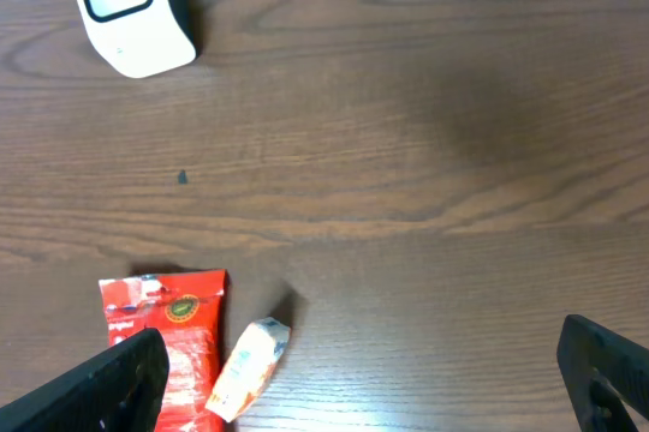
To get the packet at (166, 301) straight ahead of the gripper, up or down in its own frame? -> down
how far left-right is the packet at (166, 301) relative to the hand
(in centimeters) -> left by 16.8cm
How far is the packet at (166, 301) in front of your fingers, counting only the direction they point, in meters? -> ~0.210m
